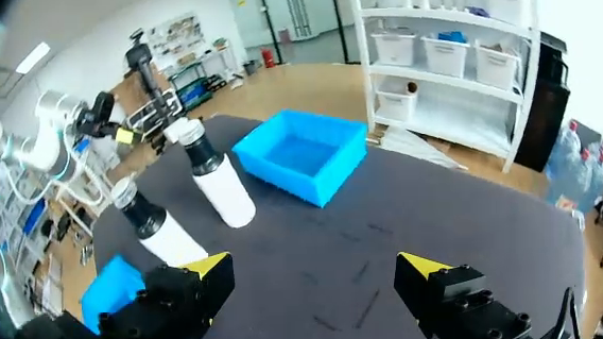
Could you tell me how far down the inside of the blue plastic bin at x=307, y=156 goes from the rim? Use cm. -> 6.8cm.
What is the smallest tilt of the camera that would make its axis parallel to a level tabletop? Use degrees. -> 39°.
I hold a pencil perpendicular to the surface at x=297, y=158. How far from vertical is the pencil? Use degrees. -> 1°.
